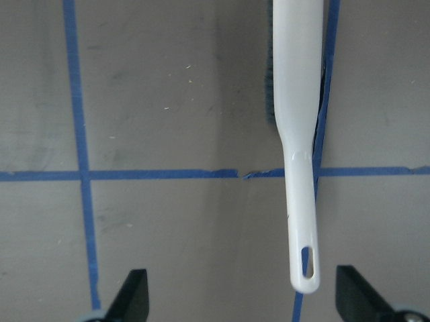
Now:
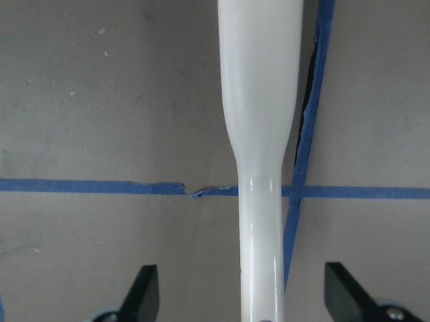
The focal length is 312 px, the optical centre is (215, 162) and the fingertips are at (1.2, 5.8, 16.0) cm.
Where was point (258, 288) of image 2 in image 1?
[301, 227]
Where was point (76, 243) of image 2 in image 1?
[159, 218]
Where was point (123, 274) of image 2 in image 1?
[191, 241]
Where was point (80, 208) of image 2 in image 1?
[164, 191]
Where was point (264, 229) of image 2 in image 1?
[303, 188]
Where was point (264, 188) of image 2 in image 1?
[302, 159]
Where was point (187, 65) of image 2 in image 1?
[242, 87]
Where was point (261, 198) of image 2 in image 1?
[301, 167]
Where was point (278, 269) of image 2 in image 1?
[313, 216]
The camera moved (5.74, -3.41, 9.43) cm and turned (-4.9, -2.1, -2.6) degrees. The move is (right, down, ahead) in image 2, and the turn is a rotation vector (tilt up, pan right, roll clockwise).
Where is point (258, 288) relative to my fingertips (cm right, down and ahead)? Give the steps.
Same point in image 1: (301, 227)
Lens distortion: small
Corrected for the turn = (301, 227) rotated by (4.9, 2.1, 2.6) degrees = (310, 204)
Parallax in y = 204 - 288 = -84 px
Pixels from centre = 204 - 162 = 42 px
Depth = (focal length * move down - pixels from centre * move ahead) / parallax = (312 * (-3.41) - 42 * 9.43) / (-84) = (-1063.92 - 396.06) / (-84) = -1459.98 / (-84) = 17.4 cm
Right of the camera = (x - centre x) * depth / focal length = (258 - 215) * 17.4 / 312 = 2.4 cm
Down from the camera = (y - centre y) * depth / focal length = (288 - 162) * 17.4 / 312 = 7.0 cm
Offset = (right, down, depth) - fingertips = (2.4, 7.0, 17.4) - (1.2, 5.8, 16.0) = (1.2, 1.2, 1.4) cm
Between the fingers? maybe
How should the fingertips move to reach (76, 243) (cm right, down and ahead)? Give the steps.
Same point in image 1: (159, 218)
Lens distortion: small
Corrected for the turn = (159, 218) rotated by (4.9, 2.1, 2.6) degrees = (169, 188)
Parallax in x = 169 - 76 = 93 px
Pixels from centre = 169 - 215 = -46 px
Depth = (focal length * move right - pixels from centre * move ahead) / parallax = (312 * 5.74 - (-46) * 9.43) / 93 = (1790.88 - (-433.78)) / 93 = 2224.66 / 93 = 23.9 cm
Right of the camera = (x - centre x) * depth / focal length = (76 - 215) * 23.9 / 312 = -10.6 cm
Down from the camera = (y - centre y) * depth / focal length = (243 - 162) * 23.9 / 312 = 6.2 cm
Offset = (right, down, depth) - fingertips = (-10.6, 6.2, 23.9) - (1.2, 5.8, 16.0) = (-11.8, 0.4, 7.9) cm
Between the fingers? no
